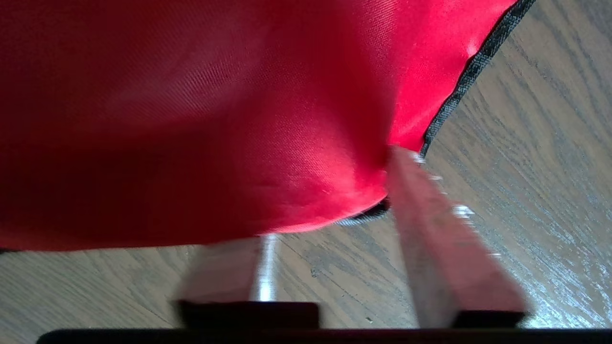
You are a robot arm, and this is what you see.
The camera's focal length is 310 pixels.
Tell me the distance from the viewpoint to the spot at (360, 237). 17.9cm
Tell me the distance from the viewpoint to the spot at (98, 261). 20.0cm
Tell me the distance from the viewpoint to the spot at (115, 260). 19.8cm
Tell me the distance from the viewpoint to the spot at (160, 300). 20.7cm
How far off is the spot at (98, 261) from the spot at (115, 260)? 1.3cm
